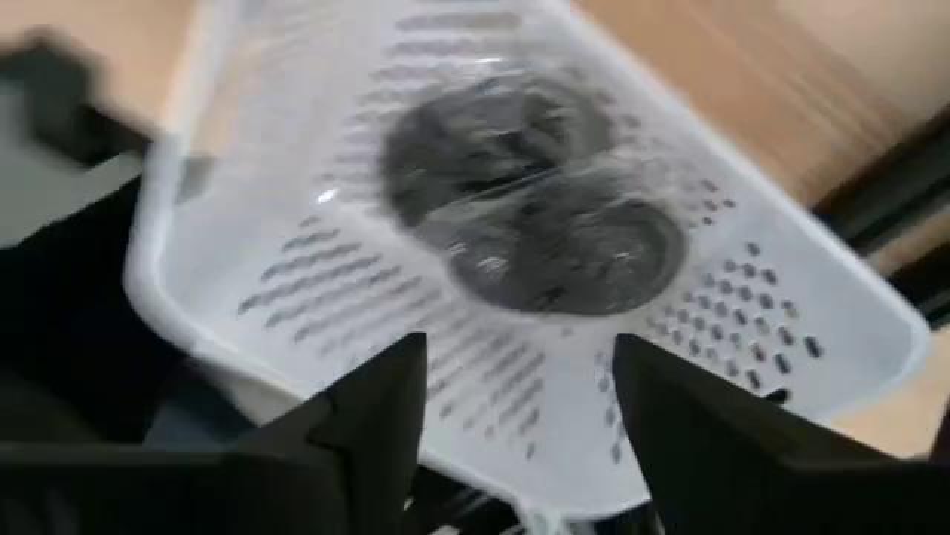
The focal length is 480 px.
the white perforated basket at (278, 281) separation from fingertips (cm): 11
